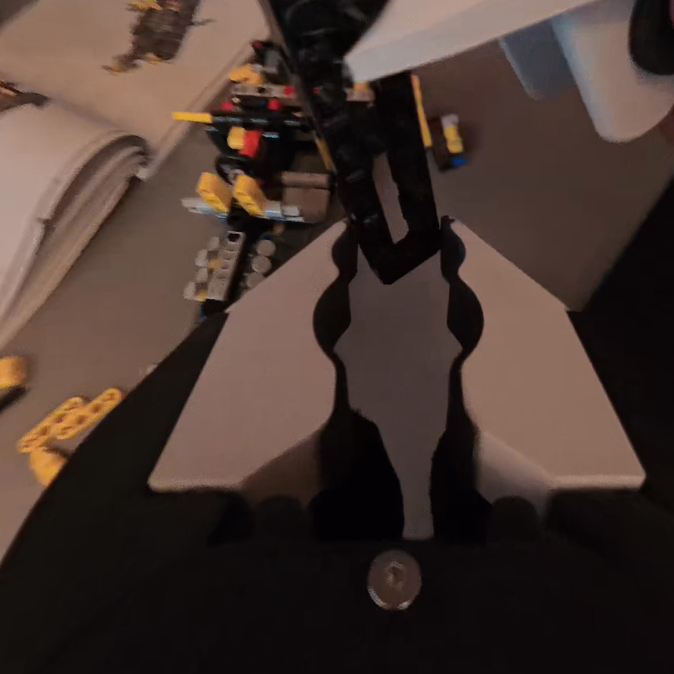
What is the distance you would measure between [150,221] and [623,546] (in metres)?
0.274

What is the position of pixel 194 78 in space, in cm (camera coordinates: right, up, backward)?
(-9.3, 17.4, -29.4)

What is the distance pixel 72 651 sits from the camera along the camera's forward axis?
5.5cm

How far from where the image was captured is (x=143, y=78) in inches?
11.88

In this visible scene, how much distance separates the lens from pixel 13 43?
338mm

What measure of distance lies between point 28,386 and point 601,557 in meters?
0.271

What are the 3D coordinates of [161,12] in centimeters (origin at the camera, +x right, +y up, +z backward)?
(-12.7, 24.1, -32.1)

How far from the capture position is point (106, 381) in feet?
0.820

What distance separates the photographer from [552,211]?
8.67 inches

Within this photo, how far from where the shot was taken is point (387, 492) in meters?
0.206

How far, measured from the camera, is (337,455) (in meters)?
0.078

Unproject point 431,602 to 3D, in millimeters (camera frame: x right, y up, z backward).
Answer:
(11, -27, -52)

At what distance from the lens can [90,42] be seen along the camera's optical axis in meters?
0.323

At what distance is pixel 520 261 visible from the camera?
218 millimetres
